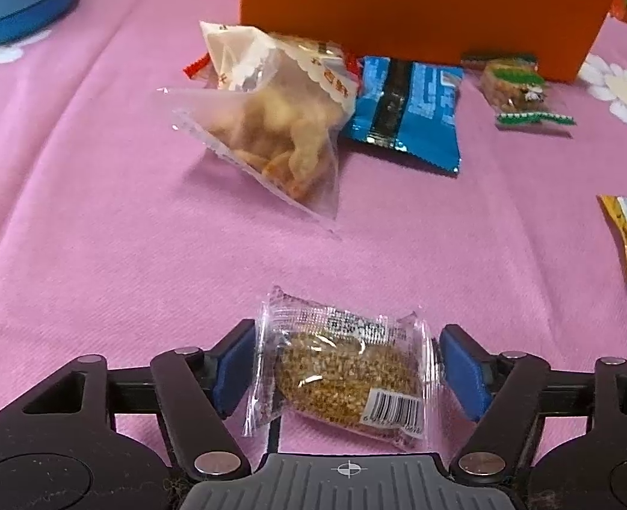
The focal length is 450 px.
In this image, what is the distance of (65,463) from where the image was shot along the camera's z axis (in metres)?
0.058

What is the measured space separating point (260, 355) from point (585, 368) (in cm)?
14.2

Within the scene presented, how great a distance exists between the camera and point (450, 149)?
0.229 m

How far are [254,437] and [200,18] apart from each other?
1.033ft

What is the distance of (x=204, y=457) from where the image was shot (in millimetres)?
66

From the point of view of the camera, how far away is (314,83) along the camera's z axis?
194 mm

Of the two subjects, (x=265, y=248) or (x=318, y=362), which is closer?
(x=318, y=362)

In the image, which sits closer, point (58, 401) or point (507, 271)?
point (58, 401)

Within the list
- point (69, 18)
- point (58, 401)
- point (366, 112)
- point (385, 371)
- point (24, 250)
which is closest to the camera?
point (58, 401)

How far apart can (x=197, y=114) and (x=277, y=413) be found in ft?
0.409

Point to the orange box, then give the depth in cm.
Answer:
[405, 0], 25.6 cm

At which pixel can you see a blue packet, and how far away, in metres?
[405,109], 0.228 metres

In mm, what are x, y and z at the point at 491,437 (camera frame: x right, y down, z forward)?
(30, 32, 68)

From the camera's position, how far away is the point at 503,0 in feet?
0.838

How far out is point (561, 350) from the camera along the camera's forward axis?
17.5cm

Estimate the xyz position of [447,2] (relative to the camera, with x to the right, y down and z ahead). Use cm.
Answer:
(8.7, -16.9, 25.7)

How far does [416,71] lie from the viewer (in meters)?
0.251

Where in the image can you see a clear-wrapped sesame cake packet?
(345,374)

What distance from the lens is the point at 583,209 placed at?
231 millimetres

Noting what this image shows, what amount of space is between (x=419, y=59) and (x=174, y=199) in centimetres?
20.4
